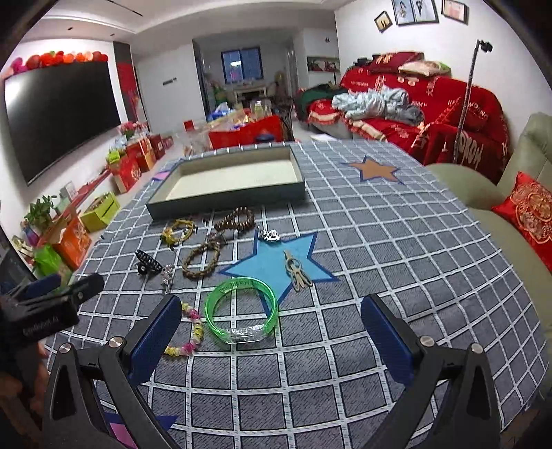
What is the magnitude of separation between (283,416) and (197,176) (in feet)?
1.636

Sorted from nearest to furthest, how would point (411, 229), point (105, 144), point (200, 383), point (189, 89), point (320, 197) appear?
1. point (200, 383)
2. point (411, 229)
3. point (320, 197)
4. point (105, 144)
5. point (189, 89)

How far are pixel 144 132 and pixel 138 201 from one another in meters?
2.583

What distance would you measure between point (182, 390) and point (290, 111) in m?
1.290

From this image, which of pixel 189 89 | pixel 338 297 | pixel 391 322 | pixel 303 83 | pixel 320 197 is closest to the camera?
pixel 391 322

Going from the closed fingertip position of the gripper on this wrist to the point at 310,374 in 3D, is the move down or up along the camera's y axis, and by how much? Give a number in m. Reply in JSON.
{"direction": "down", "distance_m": 0.081}

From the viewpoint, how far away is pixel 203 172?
1.637 feet

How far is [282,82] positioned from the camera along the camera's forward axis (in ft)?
15.946

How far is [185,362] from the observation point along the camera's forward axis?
0.544 ft

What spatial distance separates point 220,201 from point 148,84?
16.880 feet

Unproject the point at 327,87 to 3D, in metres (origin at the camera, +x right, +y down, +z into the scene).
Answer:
(0.836, -2.165, 2.464)

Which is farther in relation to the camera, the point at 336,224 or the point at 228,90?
the point at 228,90

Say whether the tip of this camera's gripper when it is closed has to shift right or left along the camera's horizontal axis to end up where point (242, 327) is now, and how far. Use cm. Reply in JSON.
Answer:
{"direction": "left", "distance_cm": 2.9}

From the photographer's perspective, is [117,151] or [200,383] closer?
[200,383]

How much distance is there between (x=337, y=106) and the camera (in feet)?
5.260

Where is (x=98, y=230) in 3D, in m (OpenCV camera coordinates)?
(-1.513, -0.047, 1.416)

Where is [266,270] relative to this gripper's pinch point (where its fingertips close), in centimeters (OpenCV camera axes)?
(-0.5, 0.4, 11.8)

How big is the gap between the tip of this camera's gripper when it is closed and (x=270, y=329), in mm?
75

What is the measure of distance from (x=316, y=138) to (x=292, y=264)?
6.088ft

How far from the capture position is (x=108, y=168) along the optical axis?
1784mm

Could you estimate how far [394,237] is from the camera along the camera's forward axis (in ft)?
0.863

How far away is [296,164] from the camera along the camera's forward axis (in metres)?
0.404

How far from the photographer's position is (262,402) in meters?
0.136

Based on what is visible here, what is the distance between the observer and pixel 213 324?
18.8 cm

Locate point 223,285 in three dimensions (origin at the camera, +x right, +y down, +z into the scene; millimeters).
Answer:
(-51, 53, 223)

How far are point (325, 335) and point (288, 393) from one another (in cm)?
6.5

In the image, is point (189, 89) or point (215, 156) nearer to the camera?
point (215, 156)
